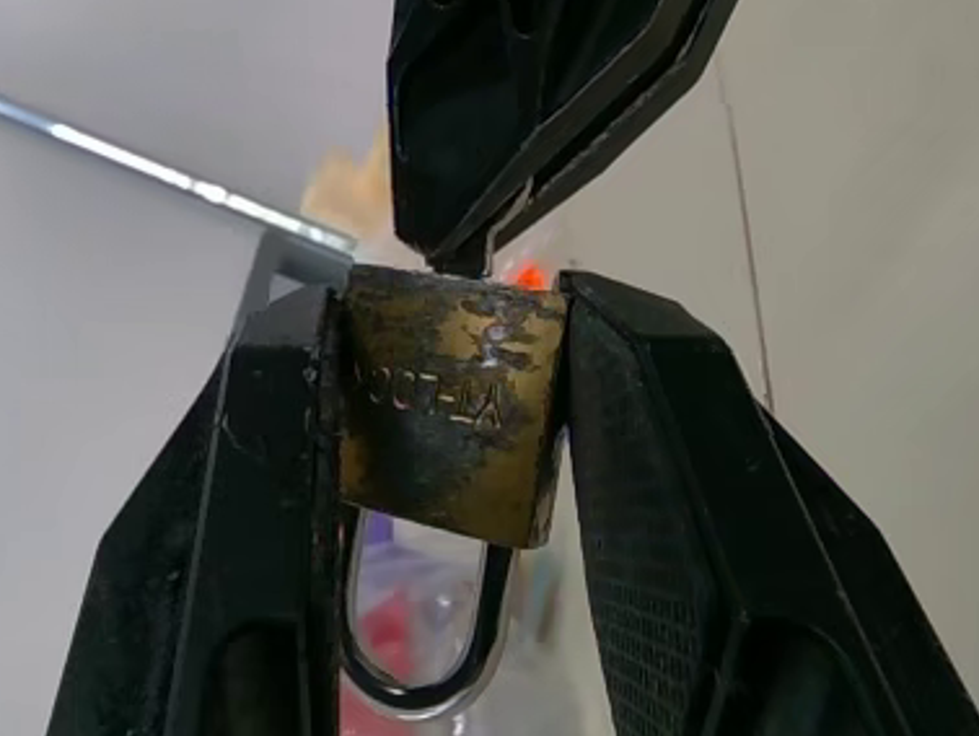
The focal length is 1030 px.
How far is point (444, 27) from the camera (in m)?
0.099
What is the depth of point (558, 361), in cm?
9.6
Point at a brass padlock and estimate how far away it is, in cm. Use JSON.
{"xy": [454, 439], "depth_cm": 10.0}
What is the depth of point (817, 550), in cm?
6.3
